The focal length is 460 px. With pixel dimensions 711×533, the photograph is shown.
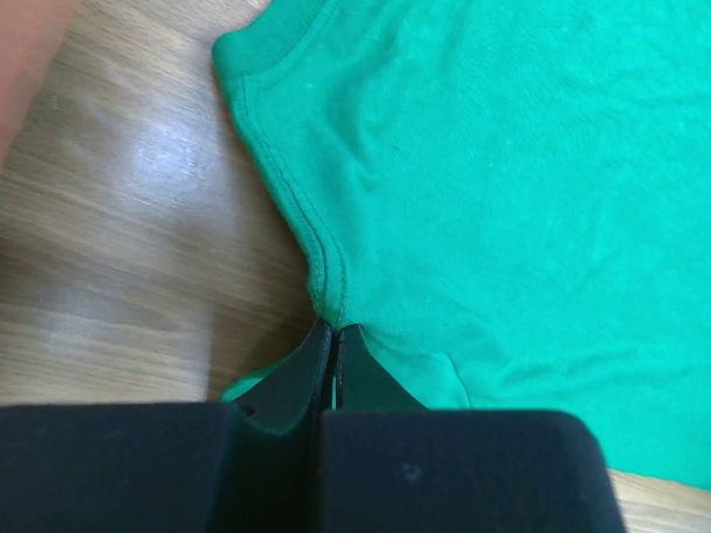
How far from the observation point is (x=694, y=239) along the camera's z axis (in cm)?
34.8

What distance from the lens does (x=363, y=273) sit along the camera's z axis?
233mm

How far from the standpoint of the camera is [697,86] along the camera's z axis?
1.084 feet

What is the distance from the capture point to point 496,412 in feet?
0.110

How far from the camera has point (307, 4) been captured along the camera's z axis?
21.2cm

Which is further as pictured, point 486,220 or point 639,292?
point 639,292

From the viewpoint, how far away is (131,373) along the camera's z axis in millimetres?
203

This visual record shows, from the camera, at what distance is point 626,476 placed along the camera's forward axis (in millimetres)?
353

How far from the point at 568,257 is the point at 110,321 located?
26.6cm

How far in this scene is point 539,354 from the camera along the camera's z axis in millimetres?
297

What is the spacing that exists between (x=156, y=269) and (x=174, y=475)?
188 millimetres

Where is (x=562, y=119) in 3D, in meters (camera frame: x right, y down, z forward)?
(0.130, -0.093, 0.283)

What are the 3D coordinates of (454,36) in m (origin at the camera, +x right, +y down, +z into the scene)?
(0.054, -0.125, 0.246)

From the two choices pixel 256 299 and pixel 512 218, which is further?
pixel 512 218

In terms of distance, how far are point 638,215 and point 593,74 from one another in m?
0.104

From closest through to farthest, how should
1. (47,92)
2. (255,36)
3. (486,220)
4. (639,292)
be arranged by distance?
1. (47,92)
2. (255,36)
3. (486,220)
4. (639,292)

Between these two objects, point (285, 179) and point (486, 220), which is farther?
point (486, 220)

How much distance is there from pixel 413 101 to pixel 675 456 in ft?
1.163

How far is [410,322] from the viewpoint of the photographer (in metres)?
0.251

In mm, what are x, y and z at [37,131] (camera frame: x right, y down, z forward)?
(-126, -53, 179)

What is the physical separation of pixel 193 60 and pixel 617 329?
31.8 cm

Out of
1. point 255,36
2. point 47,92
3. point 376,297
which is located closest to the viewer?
point 47,92

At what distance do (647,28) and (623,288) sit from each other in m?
0.177
